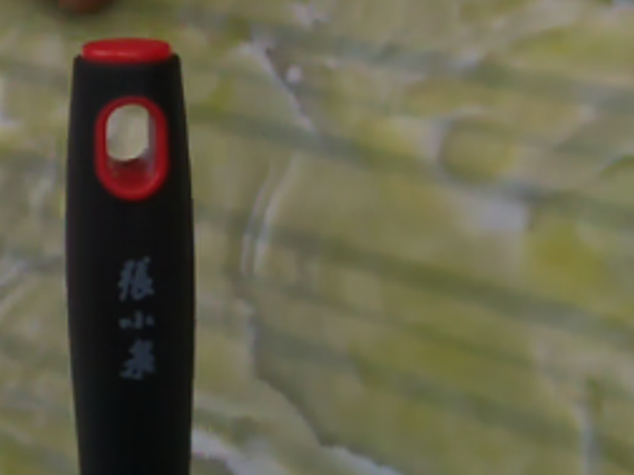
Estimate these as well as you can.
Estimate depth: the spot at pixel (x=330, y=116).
Close to 18.0 inches.
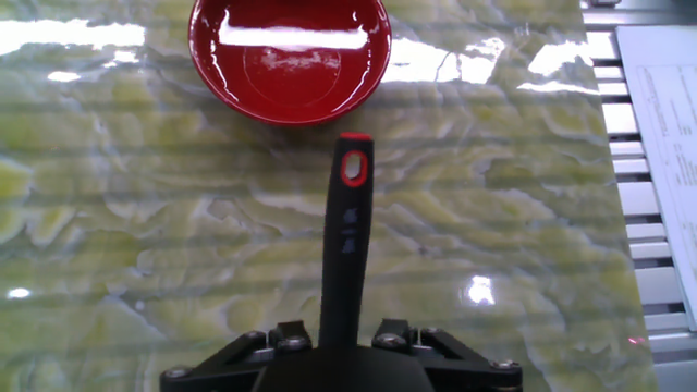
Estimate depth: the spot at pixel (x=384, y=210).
Close to 16.7 inches.
